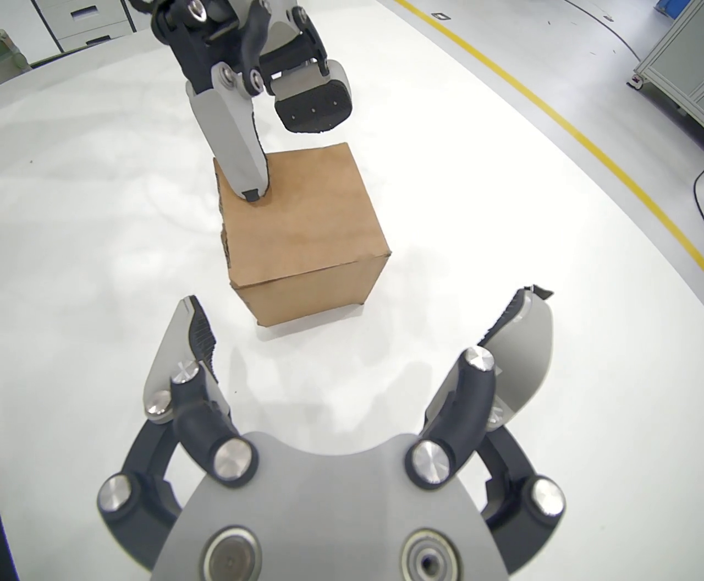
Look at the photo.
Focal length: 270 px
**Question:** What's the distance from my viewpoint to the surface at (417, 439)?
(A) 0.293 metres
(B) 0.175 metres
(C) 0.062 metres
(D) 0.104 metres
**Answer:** (C)

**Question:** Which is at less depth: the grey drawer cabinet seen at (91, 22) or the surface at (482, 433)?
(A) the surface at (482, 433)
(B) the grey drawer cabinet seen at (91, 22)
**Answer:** (A)

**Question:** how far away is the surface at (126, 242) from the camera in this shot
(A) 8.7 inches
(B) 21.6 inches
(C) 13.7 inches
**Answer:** (A)

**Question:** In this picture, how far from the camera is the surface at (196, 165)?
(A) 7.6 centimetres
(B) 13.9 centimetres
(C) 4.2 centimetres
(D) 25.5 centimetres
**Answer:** (D)

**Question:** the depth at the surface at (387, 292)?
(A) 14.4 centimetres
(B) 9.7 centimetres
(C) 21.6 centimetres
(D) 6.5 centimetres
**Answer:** (C)

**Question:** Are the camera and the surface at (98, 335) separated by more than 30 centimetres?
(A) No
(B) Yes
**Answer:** (A)

